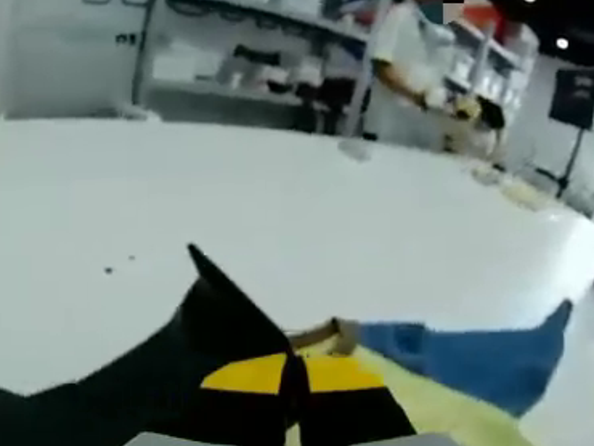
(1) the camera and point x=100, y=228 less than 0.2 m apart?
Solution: no
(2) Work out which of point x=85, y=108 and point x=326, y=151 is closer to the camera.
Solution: point x=326, y=151
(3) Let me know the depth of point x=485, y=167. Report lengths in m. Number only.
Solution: 1.469
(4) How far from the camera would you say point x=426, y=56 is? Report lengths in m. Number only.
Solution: 1.330
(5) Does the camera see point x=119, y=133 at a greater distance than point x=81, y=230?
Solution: yes
